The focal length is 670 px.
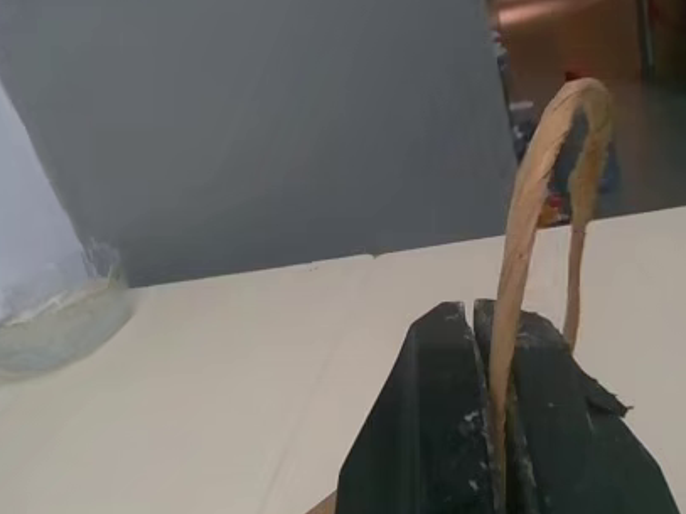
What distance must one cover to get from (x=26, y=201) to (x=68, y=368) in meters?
0.24

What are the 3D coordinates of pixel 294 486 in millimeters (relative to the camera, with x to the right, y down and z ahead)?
(-29, 137, 404)

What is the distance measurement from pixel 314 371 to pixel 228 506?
12.9 cm

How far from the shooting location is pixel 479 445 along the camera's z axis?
6.2 cm

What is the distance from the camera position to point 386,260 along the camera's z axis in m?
0.65

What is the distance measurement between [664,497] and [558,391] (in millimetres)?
14

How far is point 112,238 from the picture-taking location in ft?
2.84

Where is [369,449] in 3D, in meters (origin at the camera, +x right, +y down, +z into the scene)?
(0.003, 0.019, 0.067)

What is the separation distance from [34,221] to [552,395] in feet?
2.73

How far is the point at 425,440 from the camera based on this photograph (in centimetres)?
6.4

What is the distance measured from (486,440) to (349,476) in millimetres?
14

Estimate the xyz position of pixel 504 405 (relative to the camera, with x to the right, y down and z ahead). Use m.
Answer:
(0.017, 0.016, 0.068)

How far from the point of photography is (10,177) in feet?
2.58

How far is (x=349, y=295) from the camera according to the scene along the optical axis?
0.61 meters

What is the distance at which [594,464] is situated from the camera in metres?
0.06

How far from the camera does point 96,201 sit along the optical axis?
2.780ft

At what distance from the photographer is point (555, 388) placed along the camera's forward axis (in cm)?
6.8
